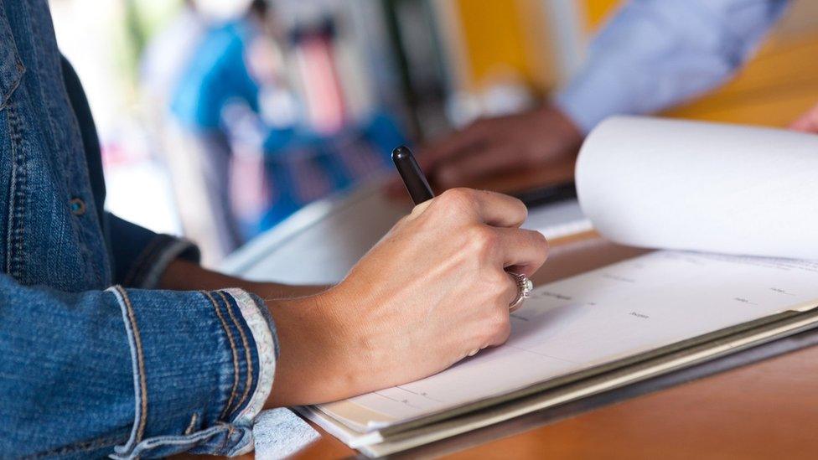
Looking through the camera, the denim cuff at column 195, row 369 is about 67.8cm away.
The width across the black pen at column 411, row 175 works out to 1.2cm.
